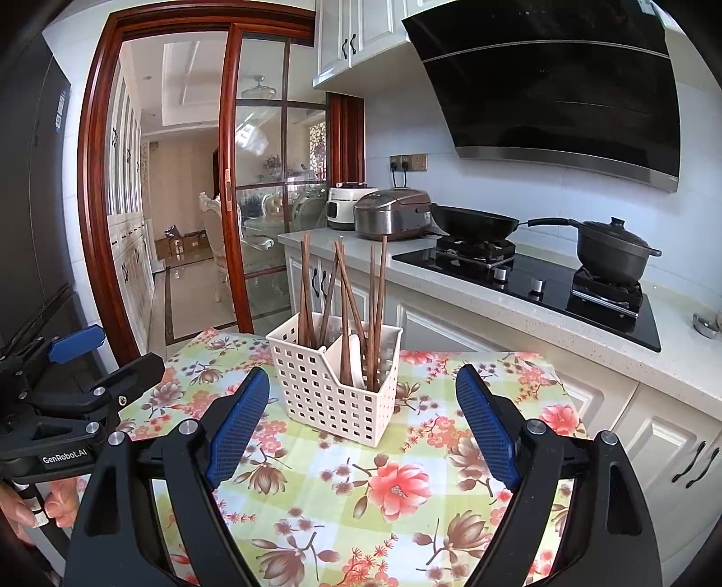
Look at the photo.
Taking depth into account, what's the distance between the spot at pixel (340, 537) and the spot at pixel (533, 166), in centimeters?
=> 121.1
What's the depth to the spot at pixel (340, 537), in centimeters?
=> 21.4
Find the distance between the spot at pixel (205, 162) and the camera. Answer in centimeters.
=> 463.6
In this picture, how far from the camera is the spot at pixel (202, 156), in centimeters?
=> 453.7
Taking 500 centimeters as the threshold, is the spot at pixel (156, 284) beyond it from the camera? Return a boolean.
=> false
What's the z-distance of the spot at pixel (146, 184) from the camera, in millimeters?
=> 3529
